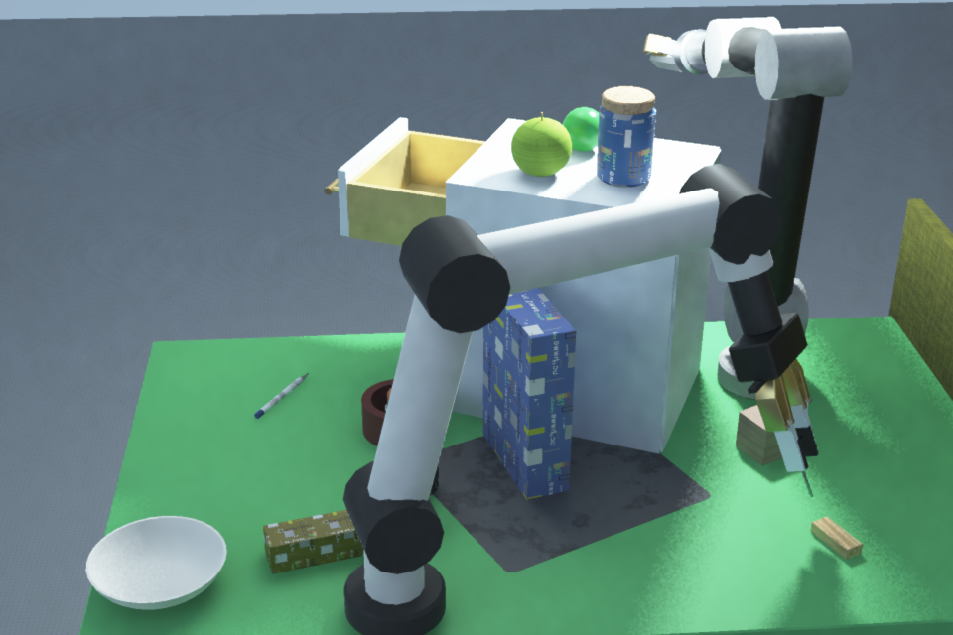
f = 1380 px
### Compute the depth of the box at pixel <530, 392> in camera coordinates. Round it.
1.6 metres

### From this vantage point, how far off is the jar at pixel <625, 136>? Round it.
1.7 metres

### Give the 3D distance separating the bowl at pixel <156, 562> and the box at pixel <530, 392>. Round it.
0.5 metres

### The surface at <132, 321> vs the ball at pixel <583, 128>: how much deeper into the scene is the first? Round it.
1.7 metres

